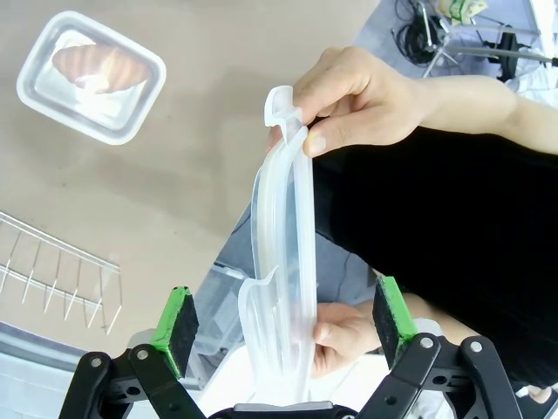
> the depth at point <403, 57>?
174.6 centimeters
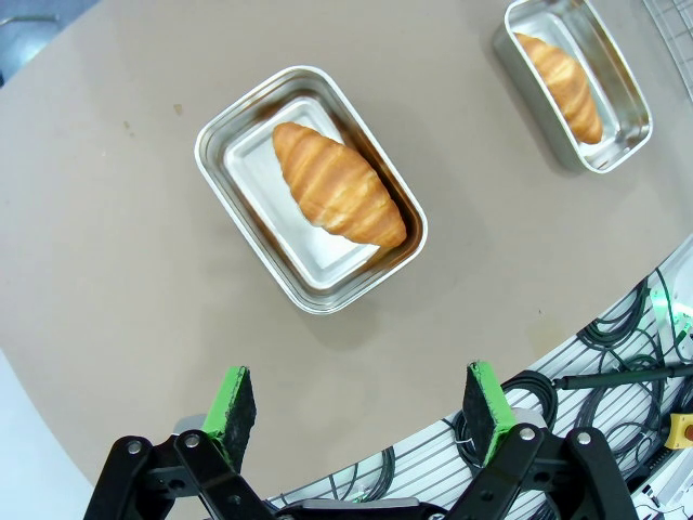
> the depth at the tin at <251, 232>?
32.9 centimeters
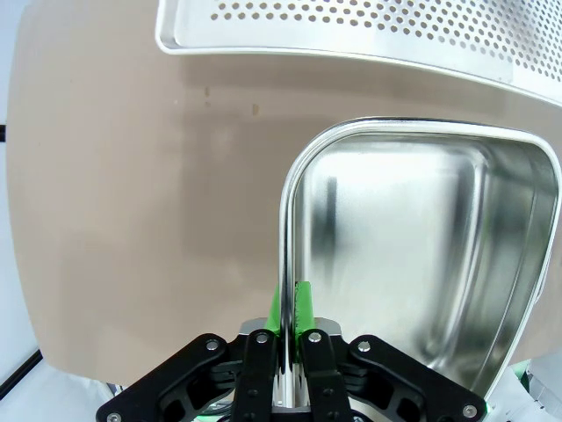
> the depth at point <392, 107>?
34.9 centimeters
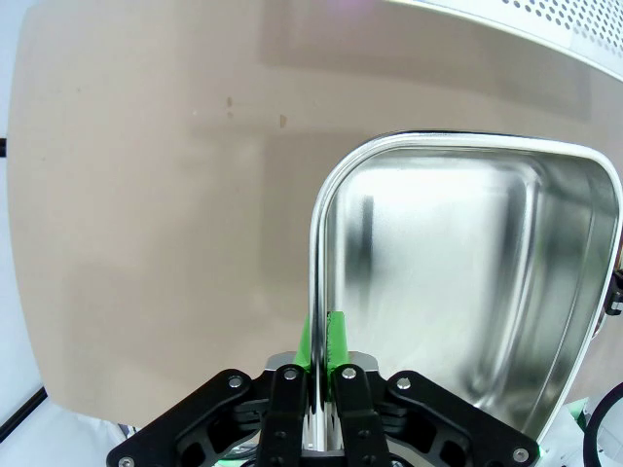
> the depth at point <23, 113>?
32.3 centimeters
